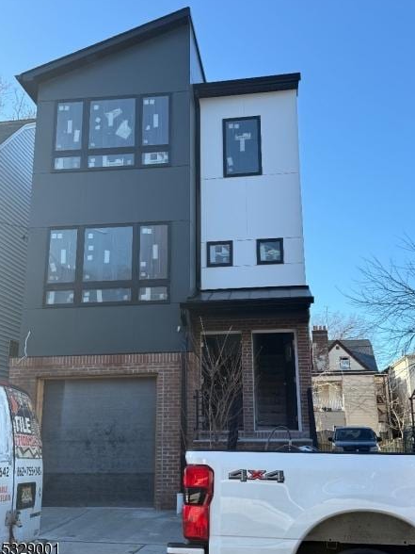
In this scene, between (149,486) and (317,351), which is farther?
(317,351)

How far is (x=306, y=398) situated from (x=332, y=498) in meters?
8.25

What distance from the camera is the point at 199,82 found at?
1474cm

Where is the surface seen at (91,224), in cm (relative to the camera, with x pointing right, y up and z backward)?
(-249, 113, -1225)

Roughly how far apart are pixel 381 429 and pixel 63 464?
112 feet

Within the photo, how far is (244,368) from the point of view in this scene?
11751mm

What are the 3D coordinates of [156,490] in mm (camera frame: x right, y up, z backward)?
(-938, -3937, -10501)

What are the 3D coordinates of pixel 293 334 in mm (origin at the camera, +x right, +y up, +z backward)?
(1827, -1235, -12115)

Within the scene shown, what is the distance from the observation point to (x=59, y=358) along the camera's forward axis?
1149 cm

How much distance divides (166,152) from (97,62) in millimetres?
2922

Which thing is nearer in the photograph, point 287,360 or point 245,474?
point 245,474

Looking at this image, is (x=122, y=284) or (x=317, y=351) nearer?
(x=122, y=284)

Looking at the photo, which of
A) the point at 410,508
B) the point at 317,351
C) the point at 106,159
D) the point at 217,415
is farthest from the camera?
the point at 317,351

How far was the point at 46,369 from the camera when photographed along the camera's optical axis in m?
11.5

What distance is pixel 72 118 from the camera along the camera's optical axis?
13018 millimetres

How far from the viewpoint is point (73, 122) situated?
512 inches

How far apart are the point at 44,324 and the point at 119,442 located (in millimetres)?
2876

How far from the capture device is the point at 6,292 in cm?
1512

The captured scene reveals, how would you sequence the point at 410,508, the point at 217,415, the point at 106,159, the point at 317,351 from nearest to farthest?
the point at 410,508
the point at 217,415
the point at 106,159
the point at 317,351

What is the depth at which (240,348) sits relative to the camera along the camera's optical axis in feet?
39.9

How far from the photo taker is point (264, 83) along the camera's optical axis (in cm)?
1333

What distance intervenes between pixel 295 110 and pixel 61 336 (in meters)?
7.36

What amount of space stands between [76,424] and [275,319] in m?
4.53
